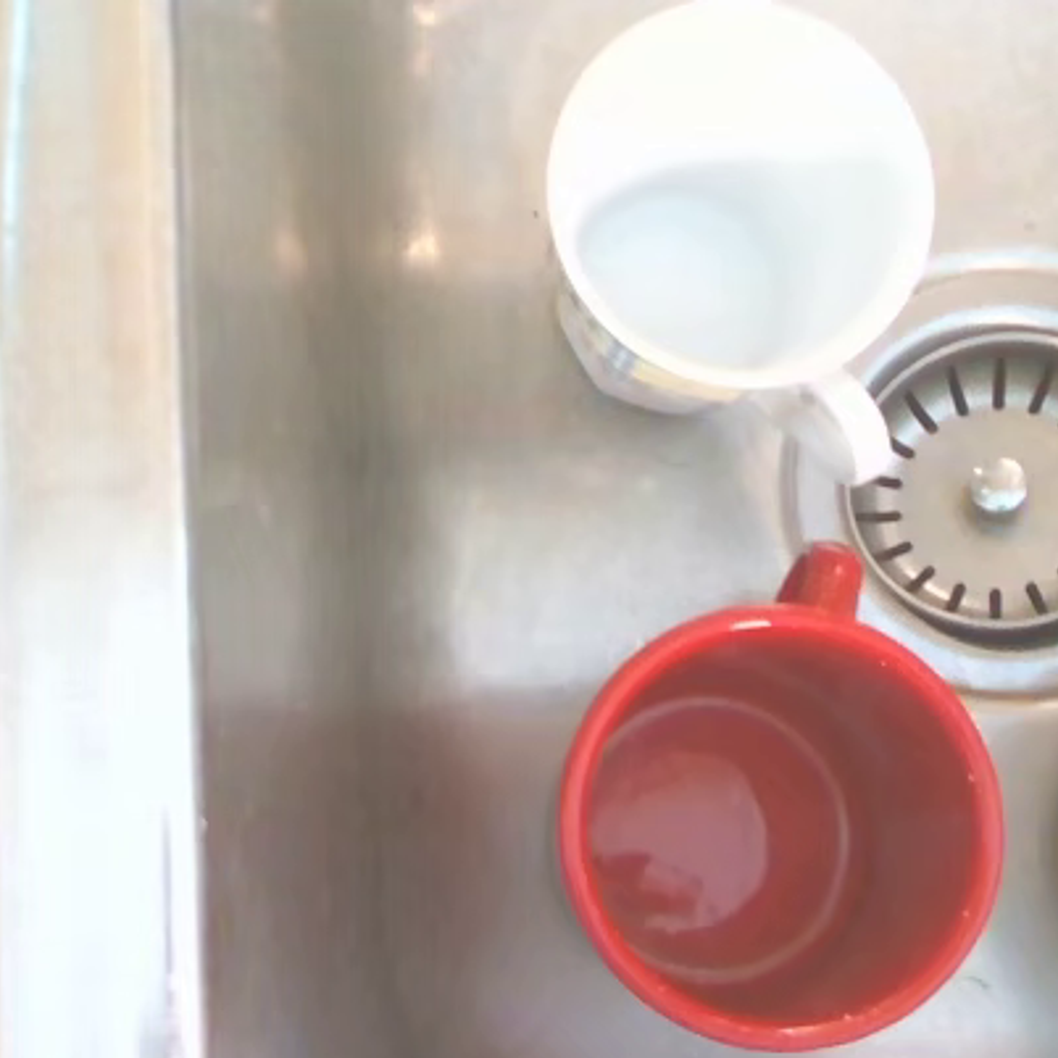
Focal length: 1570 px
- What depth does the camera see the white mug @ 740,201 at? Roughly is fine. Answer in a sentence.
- The white mug @ 740,201 sits 40 centimetres from the camera.
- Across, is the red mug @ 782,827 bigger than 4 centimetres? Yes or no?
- yes
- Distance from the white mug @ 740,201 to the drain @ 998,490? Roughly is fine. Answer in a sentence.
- The drain @ 998,490 and the white mug @ 740,201 are 10 centimetres apart.
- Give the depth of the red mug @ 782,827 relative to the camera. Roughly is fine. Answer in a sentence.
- Relative to the camera, the red mug @ 782,827 sits at a depth of 41 centimetres.
